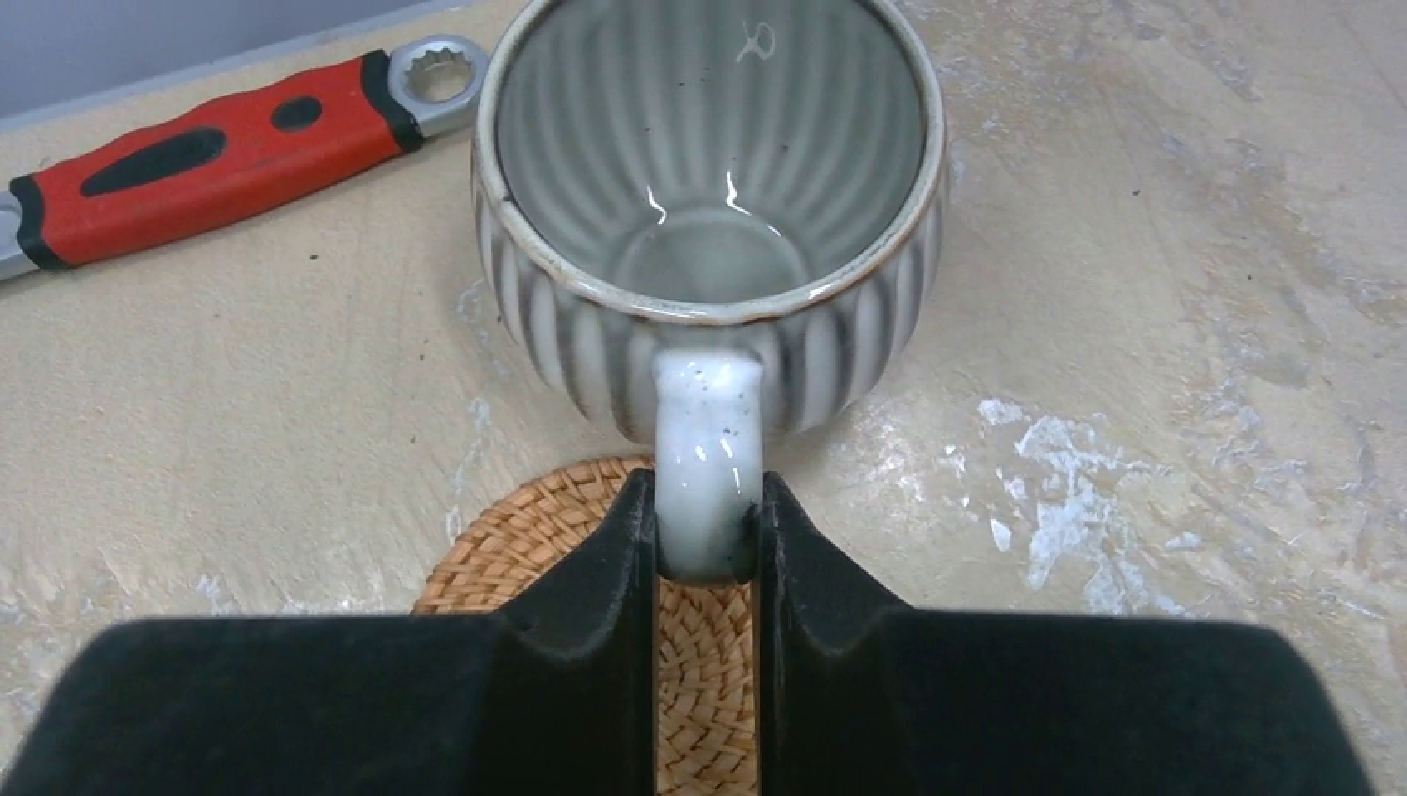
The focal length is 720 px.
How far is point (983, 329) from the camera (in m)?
0.20
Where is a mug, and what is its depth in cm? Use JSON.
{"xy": [710, 133], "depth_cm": 16.4}
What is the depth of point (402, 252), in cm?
20.7
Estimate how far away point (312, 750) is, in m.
0.03
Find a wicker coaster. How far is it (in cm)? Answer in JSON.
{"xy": [545, 518], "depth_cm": 17.7}
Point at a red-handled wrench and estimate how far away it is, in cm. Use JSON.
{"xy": [203, 169], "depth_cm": 19.7}
